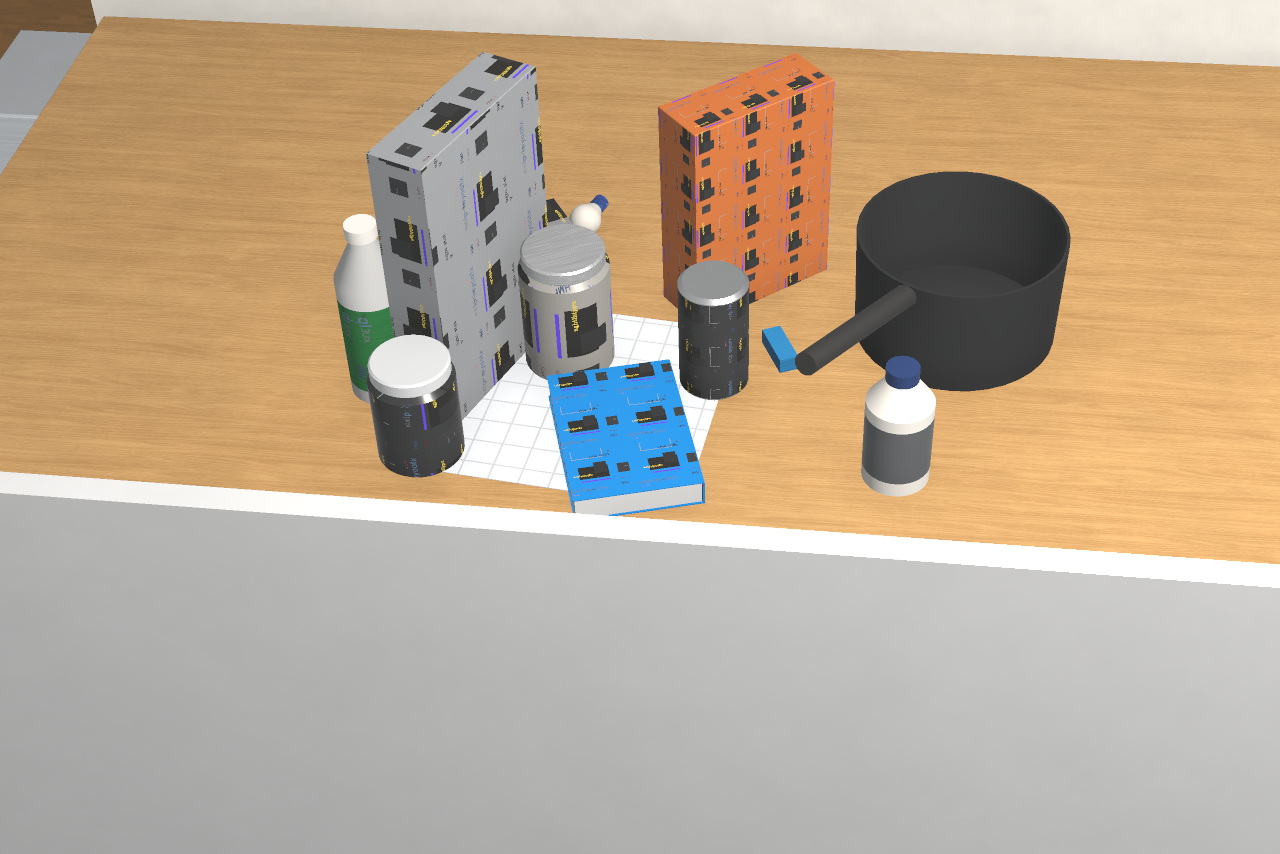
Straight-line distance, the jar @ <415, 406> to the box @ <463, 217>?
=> Between the jar @ <415, 406> and the box @ <463, 217>, the distance is 0.17 metres.
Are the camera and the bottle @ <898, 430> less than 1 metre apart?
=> No
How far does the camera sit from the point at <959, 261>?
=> Measured from the camera, the point at <959, 261> is 1.98 metres away.
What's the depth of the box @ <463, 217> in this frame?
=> Judging by eye, the box @ <463, 217> is 1.72 metres from the camera.
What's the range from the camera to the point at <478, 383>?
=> The distance from the camera to the point at <478, 383> is 1.84 metres.
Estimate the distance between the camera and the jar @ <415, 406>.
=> The camera depth at the jar @ <415, 406> is 1.72 metres.
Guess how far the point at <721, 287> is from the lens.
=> The point at <721, 287> has a depth from the camera of 1.78 metres.
